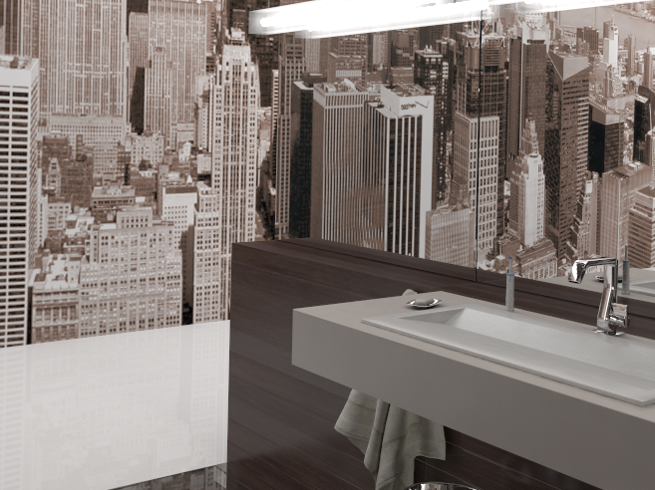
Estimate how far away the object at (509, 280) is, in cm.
210.8
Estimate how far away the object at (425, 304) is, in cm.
214.1
